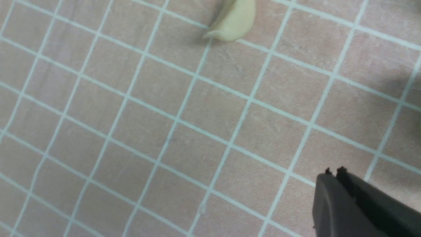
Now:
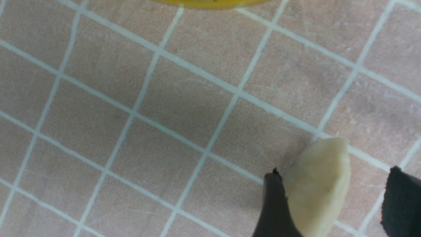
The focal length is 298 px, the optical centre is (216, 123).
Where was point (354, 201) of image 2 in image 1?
[267, 28]
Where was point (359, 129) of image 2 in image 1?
out of view
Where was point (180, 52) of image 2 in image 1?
out of view
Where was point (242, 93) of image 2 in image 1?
out of view
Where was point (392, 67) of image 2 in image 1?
out of view
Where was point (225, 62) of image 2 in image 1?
out of view
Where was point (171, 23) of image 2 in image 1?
out of view
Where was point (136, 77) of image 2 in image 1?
out of view
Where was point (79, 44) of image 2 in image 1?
out of view
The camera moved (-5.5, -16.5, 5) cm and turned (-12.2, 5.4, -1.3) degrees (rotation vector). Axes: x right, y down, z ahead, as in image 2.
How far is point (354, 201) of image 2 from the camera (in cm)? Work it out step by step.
Match in image 1: (267, 28)
Lens distortion: small
Corrected for the turn = (267, 28) rotated by (12.2, -5.4, 1.3) degrees = (245, -45)
Disparity in y = -45 − 201 = -246 px
Pixels from centre = -45 − 123 = -168 px
Depth = (focal length × move down − pixels from centre × move ahead) ÷ disparity = (298 × (-16.5) − (-168) × 5) ÷ (-246) = (-4917 − (-840)) ÷ (-246) = -4077 ÷ (-246) = 16.6 cm
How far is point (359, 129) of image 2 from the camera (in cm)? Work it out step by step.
Match in image 1: out of view, so can't triangulate
Depth by eye ≈ 16.1 cm
